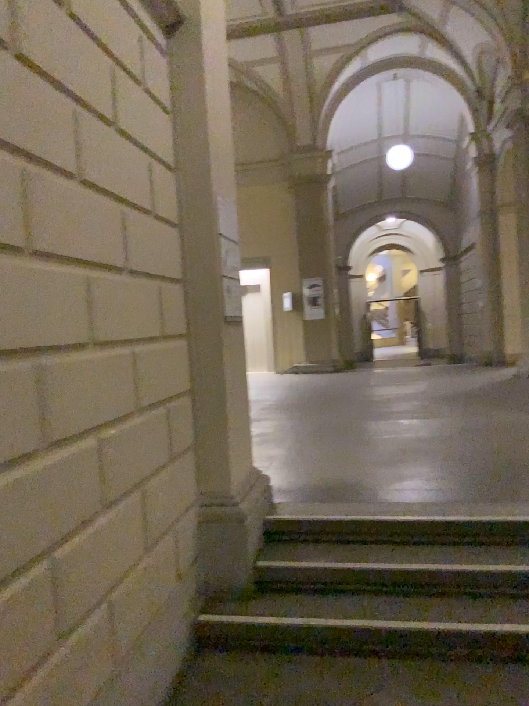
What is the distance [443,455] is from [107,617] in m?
3.06

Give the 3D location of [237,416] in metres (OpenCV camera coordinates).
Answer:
(-0.15, 0.40, 3.29)

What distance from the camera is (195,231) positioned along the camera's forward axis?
3111mm

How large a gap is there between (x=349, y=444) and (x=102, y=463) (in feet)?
10.5

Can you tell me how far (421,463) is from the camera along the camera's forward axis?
14.0 ft

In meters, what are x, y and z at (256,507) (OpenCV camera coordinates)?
(-0.04, 0.95, 3.44)

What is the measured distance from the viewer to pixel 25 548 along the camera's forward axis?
1563 millimetres

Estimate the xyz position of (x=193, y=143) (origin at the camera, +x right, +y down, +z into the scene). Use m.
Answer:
(-0.37, -1.06, 3.09)

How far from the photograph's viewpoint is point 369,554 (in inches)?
122

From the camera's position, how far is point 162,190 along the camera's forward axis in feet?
9.14

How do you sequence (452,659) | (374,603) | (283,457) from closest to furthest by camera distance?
(452,659) → (374,603) → (283,457)

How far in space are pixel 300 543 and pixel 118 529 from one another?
141cm

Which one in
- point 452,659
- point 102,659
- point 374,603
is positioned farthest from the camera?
point 374,603

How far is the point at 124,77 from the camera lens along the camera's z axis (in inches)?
94.3

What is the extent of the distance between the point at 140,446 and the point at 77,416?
0.56m

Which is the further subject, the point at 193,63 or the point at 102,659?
the point at 193,63

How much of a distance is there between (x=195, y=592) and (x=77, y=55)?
2416mm

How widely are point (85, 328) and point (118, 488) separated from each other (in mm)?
615

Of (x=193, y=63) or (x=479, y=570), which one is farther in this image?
(x=193, y=63)

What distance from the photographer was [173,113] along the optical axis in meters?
2.93

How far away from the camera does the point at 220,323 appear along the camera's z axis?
322 cm

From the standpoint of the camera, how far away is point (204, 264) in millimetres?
3168

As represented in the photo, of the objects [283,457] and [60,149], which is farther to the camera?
[283,457]
